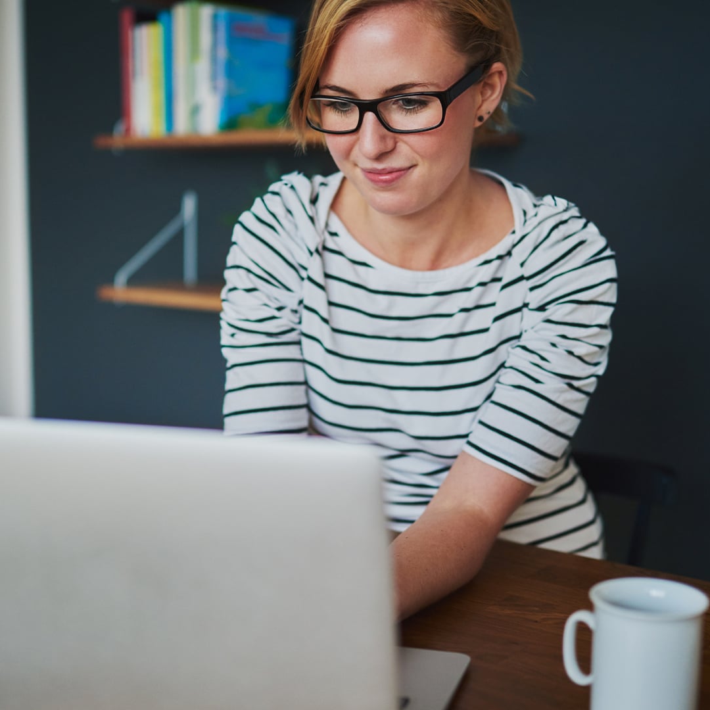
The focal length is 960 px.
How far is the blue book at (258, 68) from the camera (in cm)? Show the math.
Edge pixels: (254, 11), (254, 127)
True span ~ 28.4 cm
Apparent span = 127 - 11 = 116 px
Distance from the camera = focal length * true span / apparent span = 960 * 28.4 / 116 = 235.0 cm
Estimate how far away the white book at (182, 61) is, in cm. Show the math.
Edge pixels: (182, 3), (182, 134)
True span ~ 32.9 cm
Apparent span = 134 - 3 = 131 px
Distance from the camera = focal length * true span / apparent span = 960 * 32.9 / 131 = 241.1 cm
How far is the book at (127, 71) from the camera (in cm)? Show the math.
Edge pixels: (126, 6), (126, 137)
True span ~ 34.3 cm
Apparent span = 137 - 6 = 131 px
Distance from the camera = focal length * true span / apparent span = 960 * 34.3 / 131 = 251.4 cm
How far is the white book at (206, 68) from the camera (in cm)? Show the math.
Edge pixels: (207, 3), (206, 134)
True span ~ 32.2 cm
Apparent span = sqrt((207 - 206)**2 + (134 - 3)**2) = 131 px
Distance from the camera = focal length * true span / apparent span = 960 * 32.2 / 131 = 236.0 cm
